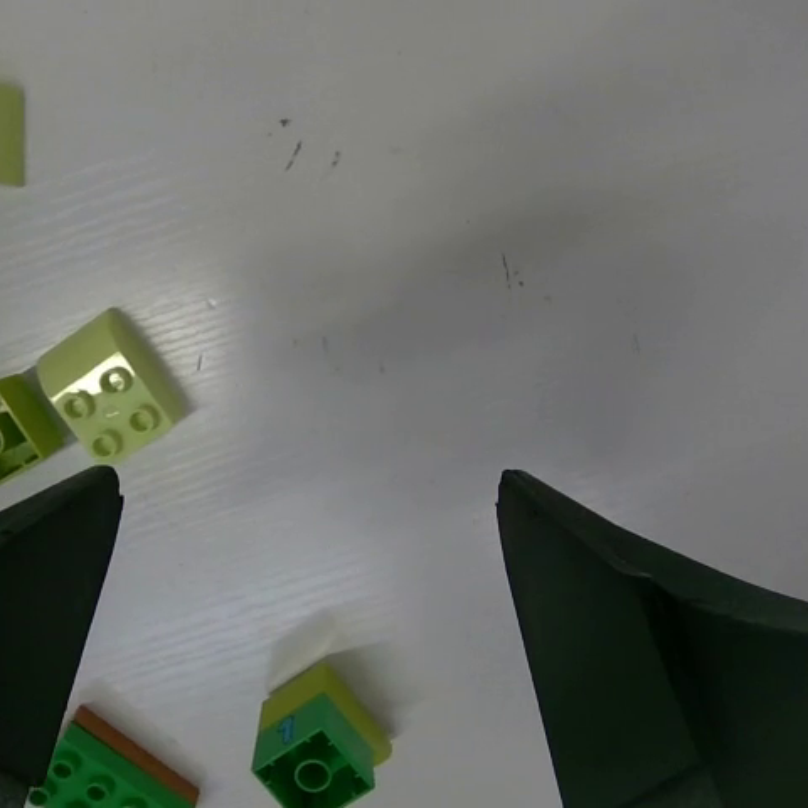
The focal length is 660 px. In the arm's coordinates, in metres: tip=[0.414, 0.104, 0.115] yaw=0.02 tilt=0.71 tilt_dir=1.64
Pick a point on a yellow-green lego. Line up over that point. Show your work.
Yellow-green lego: at (111, 386)
Going straight down, the gripper lands at: (329, 406)
Gap right in the picture ≈ -0.074 m
Gap up in the picture ≈ 0.010 m
Picture right, in the arm's axes = (cos(yaw), sin(yaw)) = (cos(0.02), sin(0.02)) = (1.000, 0.020)
Picture up, in the arm's axes = (-sin(yaw), cos(yaw)) = (-0.020, 1.000)
Move = gap right × picture right + gap up × picture up = -0.074 × (1.000, 0.020) + 0.010 × (-0.020, 1.000) = (-0.074, 0.009) m
Goal = tip + move = (0.414, 0.104) + (-0.074, 0.009) = (0.340, 0.113) m
Distance to move = √((-0.074)² + 0.009²) = 0.075 m
Lined up to begin with (within 0.02 m)? 0.075 ≥ 0.02, so no
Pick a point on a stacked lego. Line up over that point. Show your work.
Stacked lego: at (317, 751)
Going straight down, the gripper lands at: (329, 406)
Gap right in the picture ≈ -0.002 m
Gap up in the picture ≈ -0.119 m
Picture right, in the arm's axes = (cos(yaw), sin(yaw)) = (cos(0.02), sin(0.02)) = (1.000, 0.020)
Picture up, in the arm's axes = (-sin(yaw), cos(yaw)) = (-0.020, 1.000)
Move = gap right × picture right + gap up × picture up = -0.002 × (1.000, 0.020) + (-0.119) × (-0.020, 1.000) = (0.000, -0.119) m
Goal = tip + move = (0.414, 0.104) + (0.000, -0.119) = (0.414, -0.015) m
Distance to move = √(0.000² + (-0.119)²) = 0.119 m
Lined up to begin with (within 0.02 m)? 0.119 ≥ 0.02, so no
